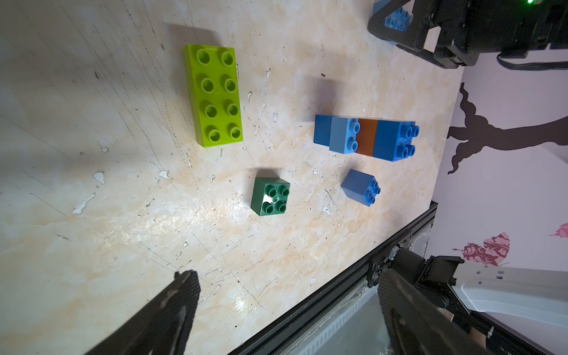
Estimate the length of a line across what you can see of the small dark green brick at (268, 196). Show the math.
Real size: about 3.5 cm
Edge pixels: (252, 194), (287, 199)
Size in pixels = sqrt((287 - 252)^2 + (199 - 194)^2) = 35 px
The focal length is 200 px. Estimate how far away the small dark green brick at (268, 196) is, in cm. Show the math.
Depth = focal length * real size / size in pixels = 200 * 3.5 / 35 = 20.0 cm
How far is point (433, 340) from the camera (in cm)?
6.2
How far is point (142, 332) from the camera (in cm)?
6.2
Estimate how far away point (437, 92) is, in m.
0.445
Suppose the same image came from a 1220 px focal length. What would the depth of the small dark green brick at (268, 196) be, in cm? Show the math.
Depth = focal length * real size / size in pixels = 1220 * 3.5 / 35 = 122.0 cm
